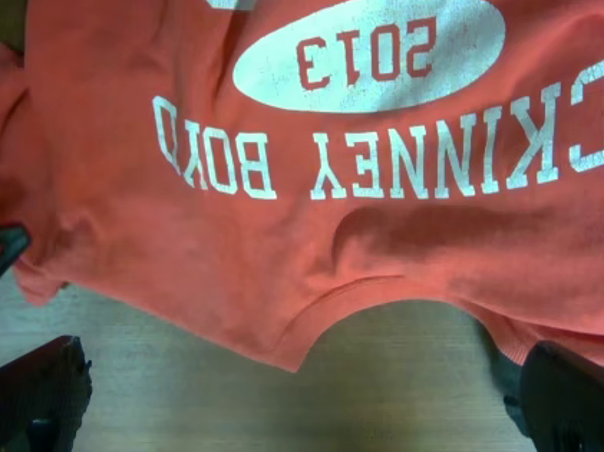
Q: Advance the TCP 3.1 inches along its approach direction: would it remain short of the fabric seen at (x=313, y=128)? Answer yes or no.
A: Yes.
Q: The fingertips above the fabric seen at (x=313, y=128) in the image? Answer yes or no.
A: No.
